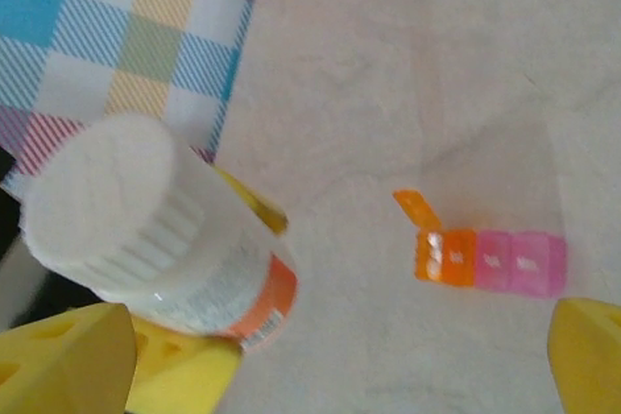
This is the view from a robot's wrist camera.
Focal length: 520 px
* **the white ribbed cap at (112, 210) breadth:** 3.8 cm
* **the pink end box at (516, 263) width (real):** 3.8 cm
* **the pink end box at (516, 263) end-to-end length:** 5.7 cm
